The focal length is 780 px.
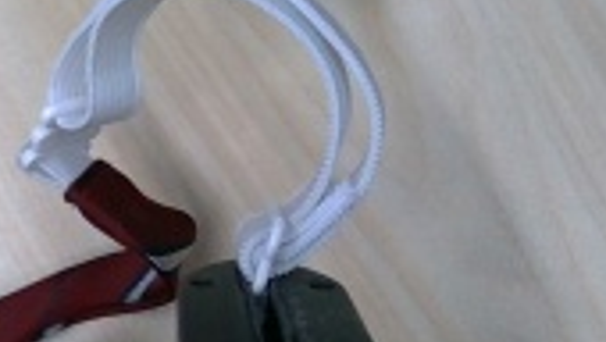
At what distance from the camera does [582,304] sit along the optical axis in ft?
0.62

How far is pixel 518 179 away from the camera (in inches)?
7.54

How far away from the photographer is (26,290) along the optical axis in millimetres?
174

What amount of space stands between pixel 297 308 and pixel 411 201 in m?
0.10

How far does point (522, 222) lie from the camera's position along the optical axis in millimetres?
190

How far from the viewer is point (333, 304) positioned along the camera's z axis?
9.9 centimetres

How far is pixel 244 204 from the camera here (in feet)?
0.61

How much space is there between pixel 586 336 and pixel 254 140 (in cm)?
8.9

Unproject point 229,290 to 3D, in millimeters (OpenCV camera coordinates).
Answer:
(-10, 17, 109)

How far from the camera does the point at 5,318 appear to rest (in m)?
0.17

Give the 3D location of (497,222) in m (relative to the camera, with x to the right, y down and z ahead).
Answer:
(0.044, 0.013, 0.189)

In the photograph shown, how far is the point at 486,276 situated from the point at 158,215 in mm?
77

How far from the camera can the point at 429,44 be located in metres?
0.20

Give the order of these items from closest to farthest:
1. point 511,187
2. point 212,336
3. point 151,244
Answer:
point 212,336 < point 151,244 < point 511,187

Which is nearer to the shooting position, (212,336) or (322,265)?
(212,336)

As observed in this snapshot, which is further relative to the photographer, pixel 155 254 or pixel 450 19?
pixel 450 19

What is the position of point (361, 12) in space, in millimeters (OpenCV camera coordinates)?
(13, -37, 196)

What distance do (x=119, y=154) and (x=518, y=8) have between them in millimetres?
100

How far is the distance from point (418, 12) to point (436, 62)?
0.01 m

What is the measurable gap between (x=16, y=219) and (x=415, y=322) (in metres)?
0.10

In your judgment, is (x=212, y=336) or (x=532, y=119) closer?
(x=212, y=336)

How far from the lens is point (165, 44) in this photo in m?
0.19

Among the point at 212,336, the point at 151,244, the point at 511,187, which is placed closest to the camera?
the point at 212,336
